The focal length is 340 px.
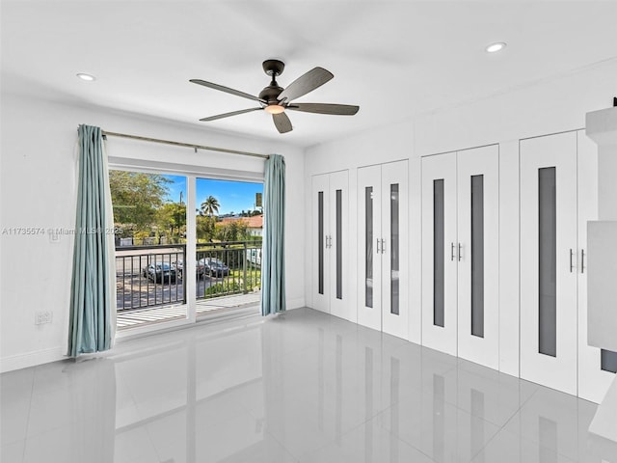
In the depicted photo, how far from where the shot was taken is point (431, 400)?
106 inches

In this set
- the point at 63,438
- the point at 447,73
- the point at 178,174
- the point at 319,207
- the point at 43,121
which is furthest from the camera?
the point at 319,207

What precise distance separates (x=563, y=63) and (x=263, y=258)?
3865 mm

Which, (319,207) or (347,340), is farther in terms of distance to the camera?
(319,207)

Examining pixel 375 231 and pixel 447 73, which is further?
pixel 375 231

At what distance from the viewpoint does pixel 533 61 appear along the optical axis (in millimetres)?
2570

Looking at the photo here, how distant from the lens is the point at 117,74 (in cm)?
282

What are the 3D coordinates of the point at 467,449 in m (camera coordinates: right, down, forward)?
(1.00, 1.36, 2.15)

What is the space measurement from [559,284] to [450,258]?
97 centimetres

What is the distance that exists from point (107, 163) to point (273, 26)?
259 cm

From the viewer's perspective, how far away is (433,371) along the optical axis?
3.20 m

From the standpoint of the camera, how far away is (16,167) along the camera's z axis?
10.7 ft

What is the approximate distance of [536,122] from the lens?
9.74 ft

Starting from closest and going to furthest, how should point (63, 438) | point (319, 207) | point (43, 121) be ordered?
point (63, 438)
point (43, 121)
point (319, 207)

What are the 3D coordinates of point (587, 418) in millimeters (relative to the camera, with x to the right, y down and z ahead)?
(1984, 1326, 2436)

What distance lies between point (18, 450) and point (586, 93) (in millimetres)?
4729

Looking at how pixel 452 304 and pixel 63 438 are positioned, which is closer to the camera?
pixel 63 438

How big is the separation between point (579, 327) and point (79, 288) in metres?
4.55

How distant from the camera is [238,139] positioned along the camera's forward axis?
479cm

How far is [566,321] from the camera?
2830 millimetres

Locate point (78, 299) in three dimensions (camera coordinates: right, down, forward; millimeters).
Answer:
(-2311, 683, 3443)

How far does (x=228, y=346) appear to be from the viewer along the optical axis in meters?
3.83

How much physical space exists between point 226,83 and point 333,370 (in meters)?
2.79
